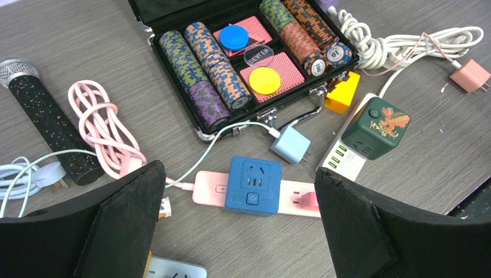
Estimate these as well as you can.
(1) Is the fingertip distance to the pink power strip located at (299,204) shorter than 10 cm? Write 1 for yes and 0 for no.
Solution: 0
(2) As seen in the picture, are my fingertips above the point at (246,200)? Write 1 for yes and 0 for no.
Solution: 1
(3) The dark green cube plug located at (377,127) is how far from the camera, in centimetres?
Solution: Approximately 30.7 cm
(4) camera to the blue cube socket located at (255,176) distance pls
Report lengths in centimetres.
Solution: Approximately 28.1 cm
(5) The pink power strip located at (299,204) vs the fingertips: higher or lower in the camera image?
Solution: Lower
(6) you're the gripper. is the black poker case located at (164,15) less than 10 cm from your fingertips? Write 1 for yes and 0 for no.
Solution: 0
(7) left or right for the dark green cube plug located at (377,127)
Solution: Right
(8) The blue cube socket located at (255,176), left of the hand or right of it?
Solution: Right
